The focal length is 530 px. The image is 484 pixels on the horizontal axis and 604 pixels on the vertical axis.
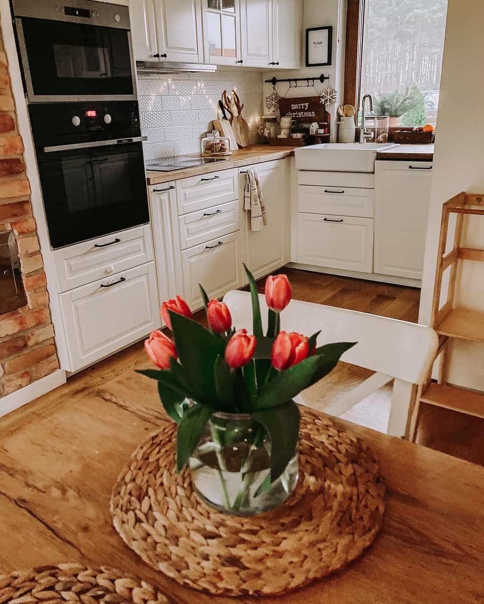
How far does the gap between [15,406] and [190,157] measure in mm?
2078

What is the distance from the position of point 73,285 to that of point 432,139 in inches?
114

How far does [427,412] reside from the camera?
2312mm

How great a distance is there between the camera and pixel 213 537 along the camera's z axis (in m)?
0.69

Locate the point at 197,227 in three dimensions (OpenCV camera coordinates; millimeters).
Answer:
(-269, -448, 3145)

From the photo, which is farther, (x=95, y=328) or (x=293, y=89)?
(x=293, y=89)

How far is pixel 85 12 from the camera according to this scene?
2268mm

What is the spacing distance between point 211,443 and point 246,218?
2.98 meters

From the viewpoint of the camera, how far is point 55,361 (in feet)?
8.27

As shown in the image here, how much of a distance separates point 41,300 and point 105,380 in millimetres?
514

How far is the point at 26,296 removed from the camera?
230cm

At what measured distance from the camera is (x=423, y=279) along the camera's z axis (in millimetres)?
2406

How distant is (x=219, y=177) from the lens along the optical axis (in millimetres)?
3242

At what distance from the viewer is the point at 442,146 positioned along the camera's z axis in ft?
7.27

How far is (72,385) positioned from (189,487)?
6.46 feet

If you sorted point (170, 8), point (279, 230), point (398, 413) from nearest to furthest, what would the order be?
point (398, 413), point (170, 8), point (279, 230)

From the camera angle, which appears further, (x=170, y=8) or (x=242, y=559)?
(x=170, y=8)

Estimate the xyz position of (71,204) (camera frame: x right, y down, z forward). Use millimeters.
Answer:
(-772, -442, 2383)

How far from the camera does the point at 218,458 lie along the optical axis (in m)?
0.68

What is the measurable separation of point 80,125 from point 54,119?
13cm

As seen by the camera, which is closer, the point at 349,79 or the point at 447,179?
the point at 447,179

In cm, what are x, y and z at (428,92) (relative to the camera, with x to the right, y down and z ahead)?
(142, -161, 401)

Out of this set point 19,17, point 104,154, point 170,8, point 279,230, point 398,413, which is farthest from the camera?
point 279,230
